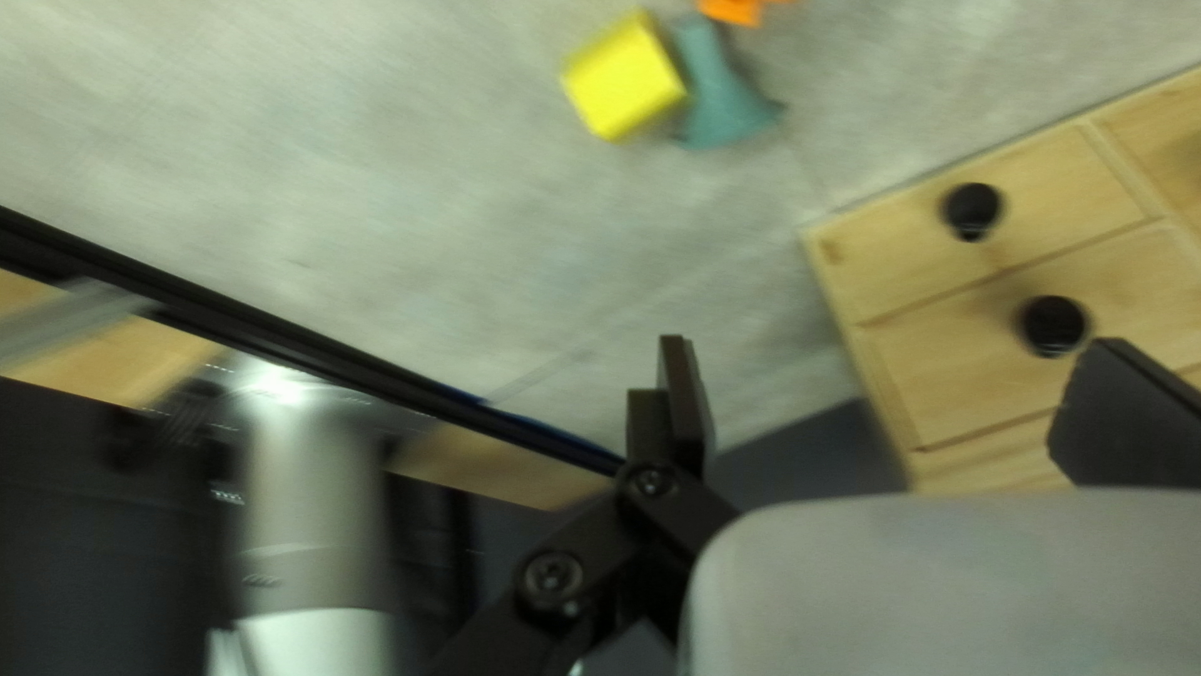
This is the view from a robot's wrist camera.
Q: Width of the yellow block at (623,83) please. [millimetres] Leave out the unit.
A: 42
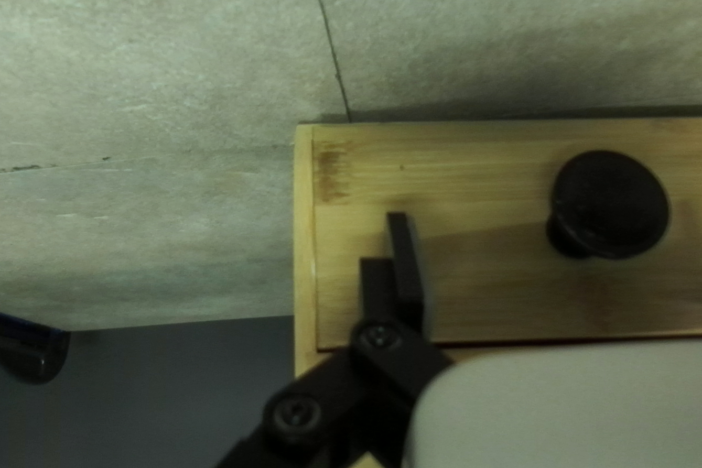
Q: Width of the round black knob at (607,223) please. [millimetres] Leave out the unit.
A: 34
